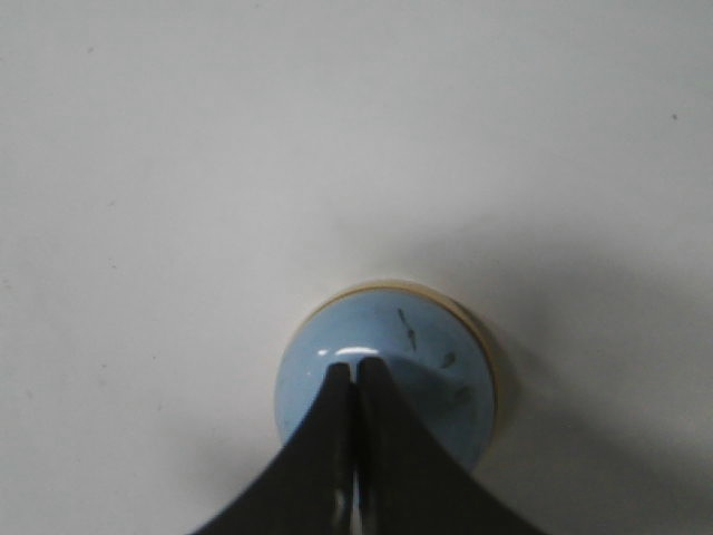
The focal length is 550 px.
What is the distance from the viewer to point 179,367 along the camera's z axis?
17.5cm

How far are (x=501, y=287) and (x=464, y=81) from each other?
0.061m

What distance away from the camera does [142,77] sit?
178 millimetres

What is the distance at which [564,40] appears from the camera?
0.519ft

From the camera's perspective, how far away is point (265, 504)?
0.067 meters

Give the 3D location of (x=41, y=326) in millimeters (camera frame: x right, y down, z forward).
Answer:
(-102, 23, 182)

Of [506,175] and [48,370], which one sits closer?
[506,175]

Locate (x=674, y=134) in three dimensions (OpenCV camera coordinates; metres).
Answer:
(0.089, -0.033, 0.154)

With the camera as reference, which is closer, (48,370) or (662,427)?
(662,427)

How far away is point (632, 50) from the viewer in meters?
0.155

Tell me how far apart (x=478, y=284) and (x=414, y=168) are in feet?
0.129

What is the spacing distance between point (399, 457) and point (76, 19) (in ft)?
0.585

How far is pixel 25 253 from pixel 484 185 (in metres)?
0.150

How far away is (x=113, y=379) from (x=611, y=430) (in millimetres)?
152

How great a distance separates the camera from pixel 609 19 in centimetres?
15.6

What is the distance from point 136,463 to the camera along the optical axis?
0.177 metres

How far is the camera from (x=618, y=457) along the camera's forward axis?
155 millimetres

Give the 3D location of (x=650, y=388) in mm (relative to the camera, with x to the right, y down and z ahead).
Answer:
(83, 37, 154)

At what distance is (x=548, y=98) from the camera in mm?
159

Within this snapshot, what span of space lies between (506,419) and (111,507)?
127 mm

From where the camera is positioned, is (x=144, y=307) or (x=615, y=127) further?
(x=144, y=307)
